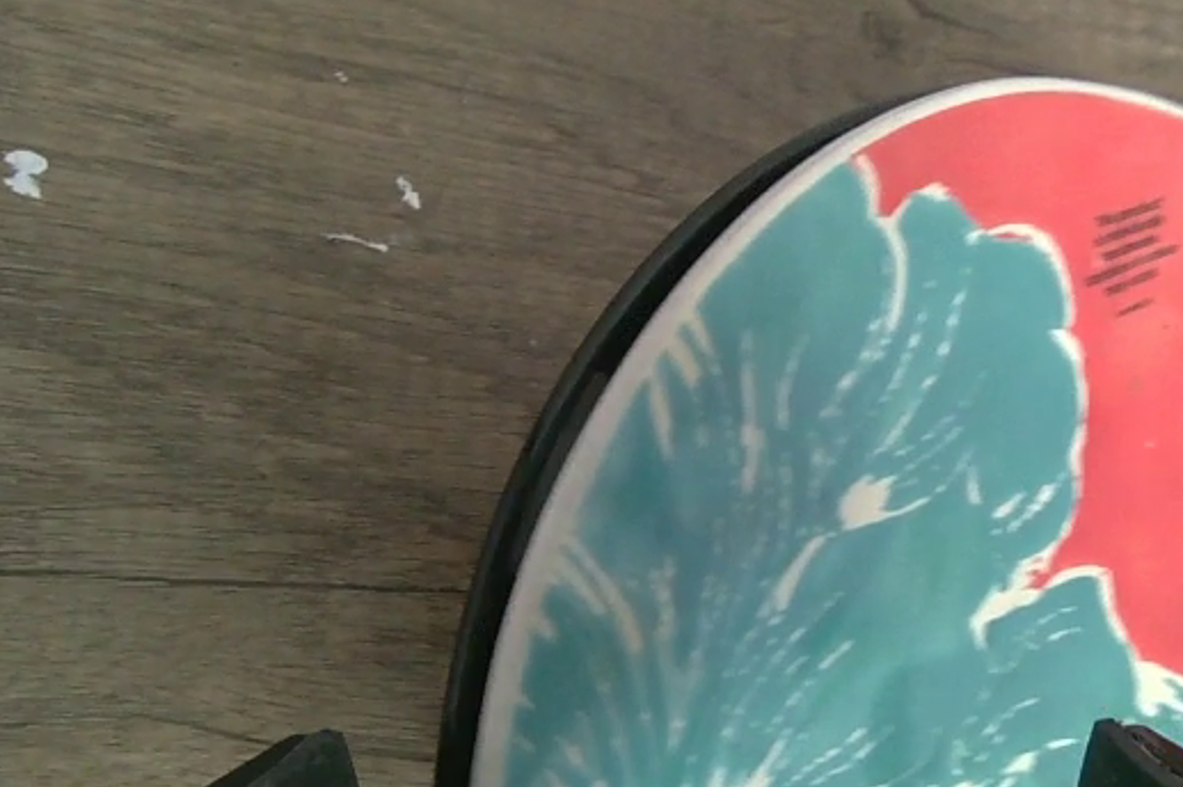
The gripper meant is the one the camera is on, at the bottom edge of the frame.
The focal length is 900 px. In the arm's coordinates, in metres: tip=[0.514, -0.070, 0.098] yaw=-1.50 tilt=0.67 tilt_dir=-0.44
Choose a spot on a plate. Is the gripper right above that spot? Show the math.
Plate: at (1021, 431)
Where the gripper would land: (566, 693)
Offset right in the image ≈ 0.064 m
Offset up in the image ≈ 0.046 m
Image right, in the arm's axes = (cos(yaw), sin(yaw)) = (cos(-1.50), sin(-1.50)) = (0.071, -0.997)
Image up, in the arm's axes = (-sin(yaw), cos(yaw)) = (0.997, 0.071)
Move = offset right × image right + offset up × image up = 0.064 × (0.071, -0.997) + 0.046 × (0.997, 0.071) = (0.050, -0.061) m
New position = tip + move = (0.514, -0.070) + (0.050, -0.061) = (0.564, -0.131) m
Length of the move = √(0.050² + (-0.061)²) = 0.079 m
Lined up (within 0.02 m)? 0.079 ≥ 0.02, so no
